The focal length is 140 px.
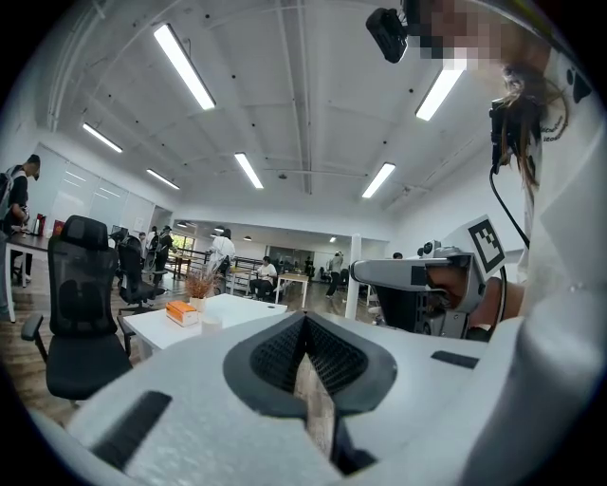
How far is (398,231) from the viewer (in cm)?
384.1

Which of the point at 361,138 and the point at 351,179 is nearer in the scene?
the point at 361,138

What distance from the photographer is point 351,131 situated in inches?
83.46

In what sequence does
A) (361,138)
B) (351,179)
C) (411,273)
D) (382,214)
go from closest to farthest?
(411,273) → (361,138) → (351,179) → (382,214)

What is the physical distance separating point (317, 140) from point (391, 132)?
4.526ft

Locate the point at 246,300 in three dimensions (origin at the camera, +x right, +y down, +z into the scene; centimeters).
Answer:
(-50.0, 50.2, 113.4)

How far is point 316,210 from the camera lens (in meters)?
4.316

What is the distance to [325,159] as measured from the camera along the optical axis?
9.722 feet

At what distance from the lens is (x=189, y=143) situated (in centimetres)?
271.3

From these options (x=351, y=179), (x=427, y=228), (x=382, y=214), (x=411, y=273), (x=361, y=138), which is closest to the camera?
(x=411, y=273)

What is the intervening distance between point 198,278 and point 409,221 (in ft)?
14.800

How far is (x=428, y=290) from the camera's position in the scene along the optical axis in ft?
0.376

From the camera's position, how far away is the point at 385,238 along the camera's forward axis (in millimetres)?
4114

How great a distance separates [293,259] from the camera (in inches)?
205.80

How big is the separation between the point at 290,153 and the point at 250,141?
0.965 metres

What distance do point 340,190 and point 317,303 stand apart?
11.397 feet

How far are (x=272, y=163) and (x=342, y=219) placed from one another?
8.421ft

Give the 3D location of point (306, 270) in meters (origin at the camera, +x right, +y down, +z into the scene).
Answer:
(0.094, 1.018, 5.144)

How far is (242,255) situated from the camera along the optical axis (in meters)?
5.272

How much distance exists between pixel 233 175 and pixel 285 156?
78.39 inches

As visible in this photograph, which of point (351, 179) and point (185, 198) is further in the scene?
point (185, 198)

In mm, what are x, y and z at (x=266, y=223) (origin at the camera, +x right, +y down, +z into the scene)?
(-1151, -576, 4325)

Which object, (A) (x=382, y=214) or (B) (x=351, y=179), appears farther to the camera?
(A) (x=382, y=214)
